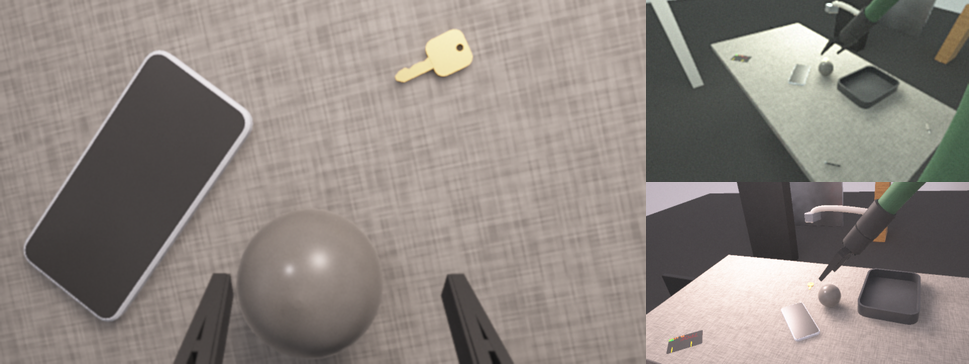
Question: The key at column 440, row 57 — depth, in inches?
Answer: 8.9 inches

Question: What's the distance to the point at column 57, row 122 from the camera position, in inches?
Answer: 10.0 inches

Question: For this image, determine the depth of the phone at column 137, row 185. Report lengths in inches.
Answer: 9.5 inches

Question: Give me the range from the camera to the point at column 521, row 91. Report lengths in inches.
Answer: 8.9 inches

